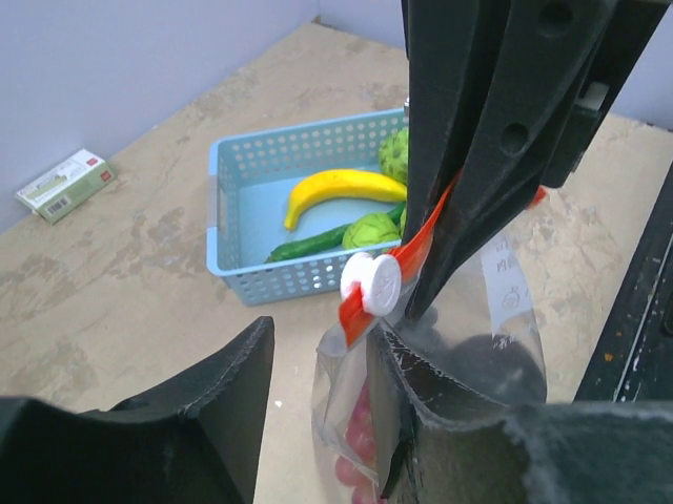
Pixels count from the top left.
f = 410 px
Input: From the wrist camera view, how far is the light-blue basket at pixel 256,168 from the fingertips?
a) 124.7 cm
b) 88.2 cm
c) 44.2 cm
d) 62.5 cm
Output: c
Input: How far left or right should I steer the arm to line up with the white label at pixel 501,272?
a) 8.6 cm to the left
b) 8.6 cm to the right
Output: b
Input: Need the left-right offset of the banana wrt the fingertips. Measure in centimetres.
Output: 1.4 cm to the right
Input: Report the distance the banana lies ahead of the fingertips along the gripper's heading.
a) 33.6 cm
b) 71.3 cm
Output: a
Input: camera to the white label at pixel 501,272 distance pls
a) 20.0 cm
b) 5.0 cm
c) 10.0 cm
Output: a
